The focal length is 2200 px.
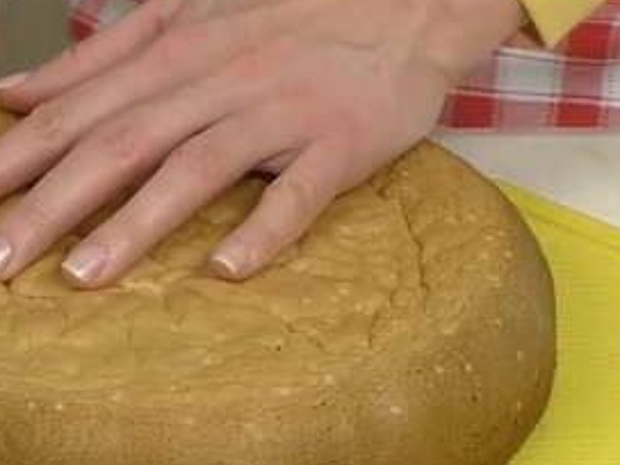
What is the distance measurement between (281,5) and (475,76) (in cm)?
28

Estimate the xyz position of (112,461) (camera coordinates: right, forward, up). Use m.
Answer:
(-0.06, 0.71, -0.07)

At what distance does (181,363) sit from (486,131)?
37 centimetres

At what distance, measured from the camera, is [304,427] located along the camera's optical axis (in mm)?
719

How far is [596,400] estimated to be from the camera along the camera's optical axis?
33.5 inches

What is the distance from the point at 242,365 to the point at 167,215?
0.31 ft

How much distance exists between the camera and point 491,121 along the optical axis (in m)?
1.15

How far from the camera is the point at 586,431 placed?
0.83 meters

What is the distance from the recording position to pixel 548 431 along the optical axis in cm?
83

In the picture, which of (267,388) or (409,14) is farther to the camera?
(409,14)

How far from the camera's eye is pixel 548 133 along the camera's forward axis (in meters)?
1.06

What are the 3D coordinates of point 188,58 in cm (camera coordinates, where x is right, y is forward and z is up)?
(-5, 87, 7)

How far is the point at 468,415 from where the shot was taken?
2.50 ft

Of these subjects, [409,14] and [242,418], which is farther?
[409,14]

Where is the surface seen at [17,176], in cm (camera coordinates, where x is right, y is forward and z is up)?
(-11, 84, 2)

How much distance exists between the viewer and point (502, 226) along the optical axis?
84 cm

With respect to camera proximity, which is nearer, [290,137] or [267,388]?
[267,388]

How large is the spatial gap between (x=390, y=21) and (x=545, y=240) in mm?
132

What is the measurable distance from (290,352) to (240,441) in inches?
1.7

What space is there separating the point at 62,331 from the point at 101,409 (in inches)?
2.0

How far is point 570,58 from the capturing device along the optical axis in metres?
1.13
